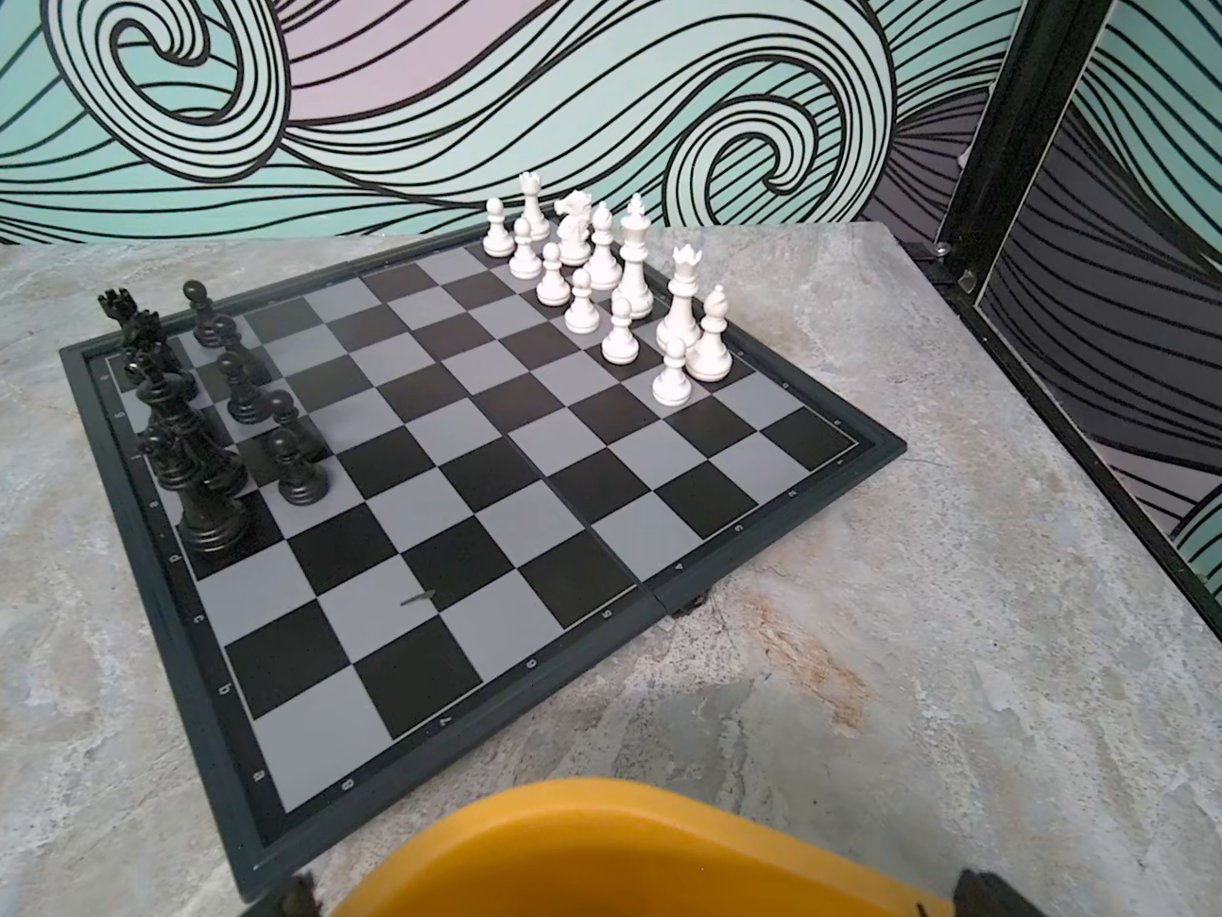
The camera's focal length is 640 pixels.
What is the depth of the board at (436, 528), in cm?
23.5
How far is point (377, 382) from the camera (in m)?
0.281
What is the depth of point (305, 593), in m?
0.206
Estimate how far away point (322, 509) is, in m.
0.230
